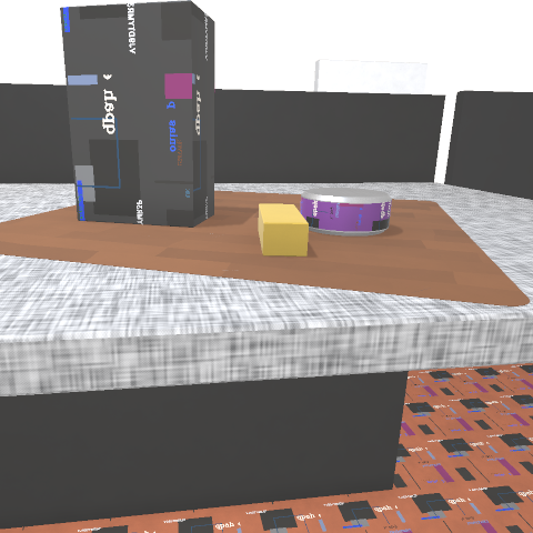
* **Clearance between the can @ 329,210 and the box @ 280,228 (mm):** 12
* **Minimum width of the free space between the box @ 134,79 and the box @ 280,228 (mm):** 62
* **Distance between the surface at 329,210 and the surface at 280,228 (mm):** 93
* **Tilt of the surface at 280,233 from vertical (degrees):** 0
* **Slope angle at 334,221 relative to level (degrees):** 90
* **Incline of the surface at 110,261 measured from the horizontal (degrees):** 0
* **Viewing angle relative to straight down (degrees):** 74
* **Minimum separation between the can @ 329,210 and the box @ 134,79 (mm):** 98
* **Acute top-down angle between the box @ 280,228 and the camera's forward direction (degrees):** 4
